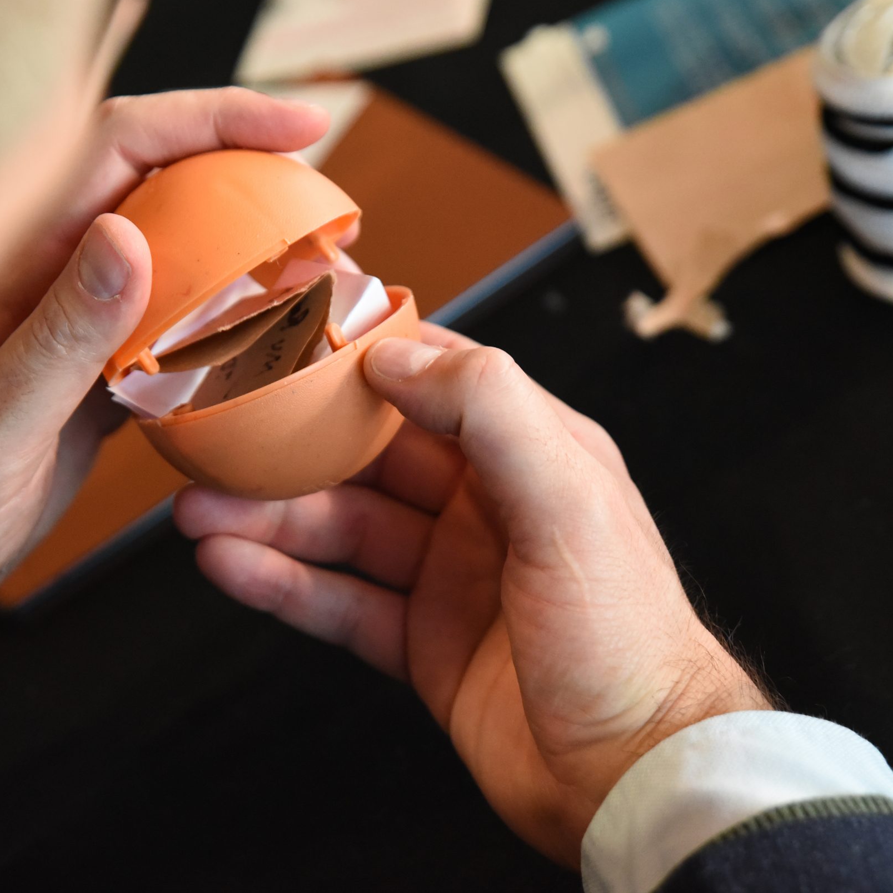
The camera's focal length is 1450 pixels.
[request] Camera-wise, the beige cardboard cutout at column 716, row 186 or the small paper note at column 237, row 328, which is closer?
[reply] It looks like the small paper note is nearer.
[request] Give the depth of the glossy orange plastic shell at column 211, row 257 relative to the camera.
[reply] Roughly 12.5 in from the viewpoint.
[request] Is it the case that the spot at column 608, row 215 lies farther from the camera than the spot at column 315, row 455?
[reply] yes
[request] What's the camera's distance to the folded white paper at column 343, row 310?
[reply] The camera is 13.5 in from the folded white paper at column 343, row 310.
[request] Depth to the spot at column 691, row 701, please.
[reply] 12.4 in or so.
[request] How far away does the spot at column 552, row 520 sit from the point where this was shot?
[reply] About 12.6 in from the camera.
